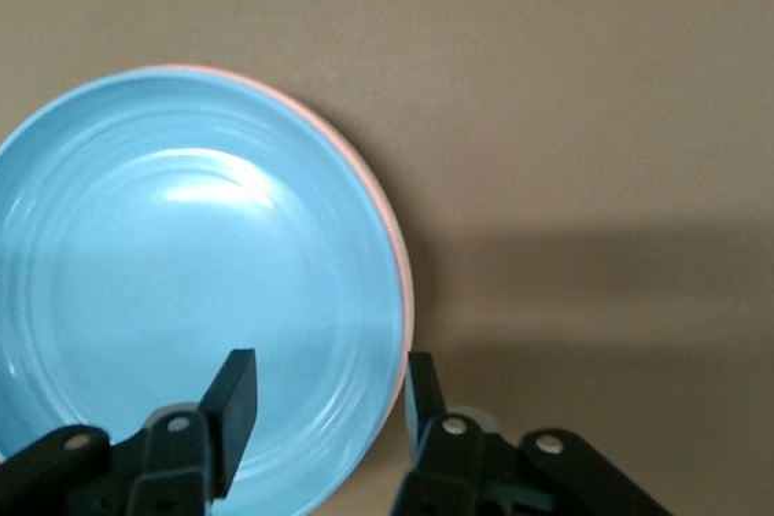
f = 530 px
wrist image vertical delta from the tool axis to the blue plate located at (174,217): up 3.5 cm
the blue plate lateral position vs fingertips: left 8.1 cm
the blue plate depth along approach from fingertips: 9.6 cm
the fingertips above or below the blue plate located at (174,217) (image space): below
